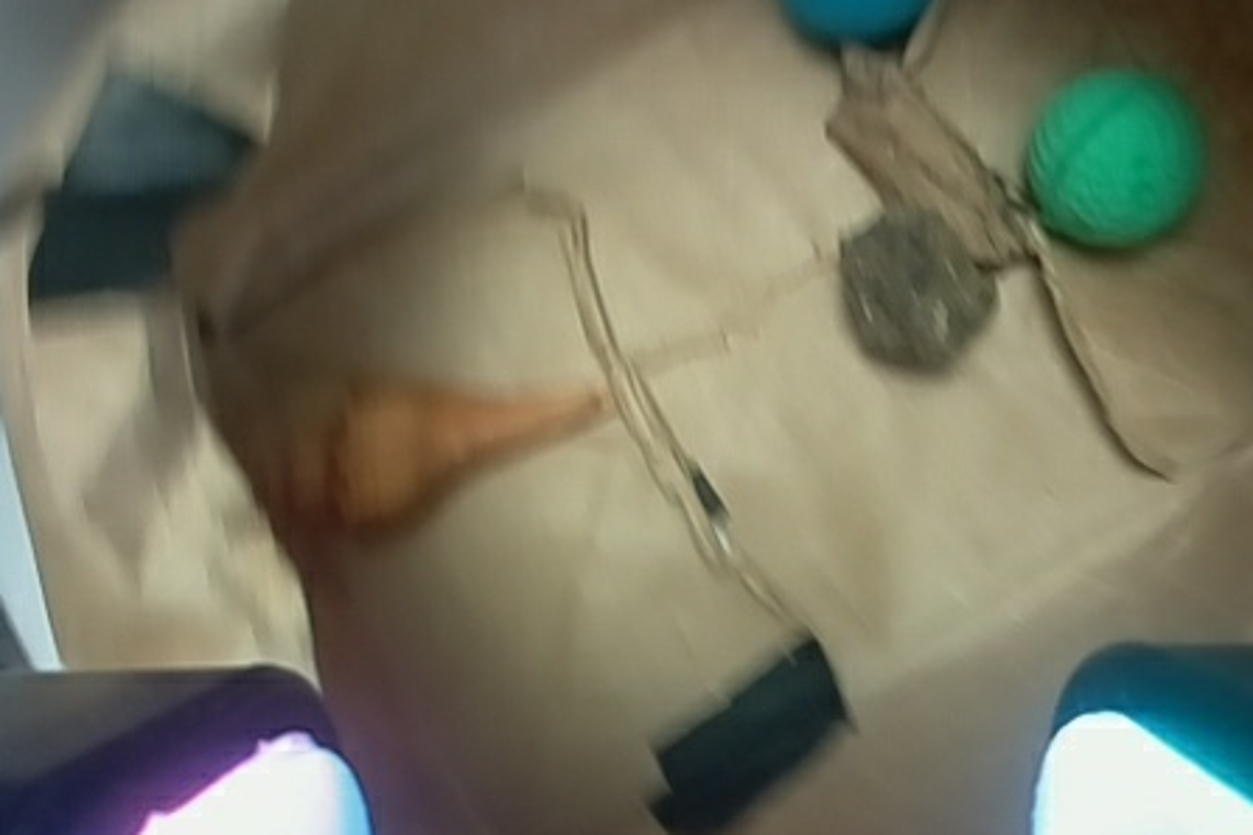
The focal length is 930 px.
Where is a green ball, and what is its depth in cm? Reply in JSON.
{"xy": [1119, 155], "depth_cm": 19.8}
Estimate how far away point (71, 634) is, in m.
0.130
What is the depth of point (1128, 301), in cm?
22.7
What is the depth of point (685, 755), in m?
0.224
